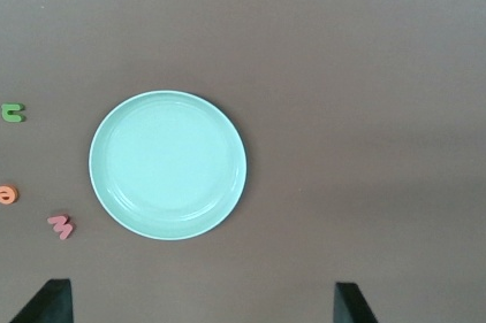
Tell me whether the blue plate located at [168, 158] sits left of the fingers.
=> Yes.
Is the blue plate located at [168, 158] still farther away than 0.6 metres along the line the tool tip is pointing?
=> No.
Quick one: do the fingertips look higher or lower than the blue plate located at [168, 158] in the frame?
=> Lower.
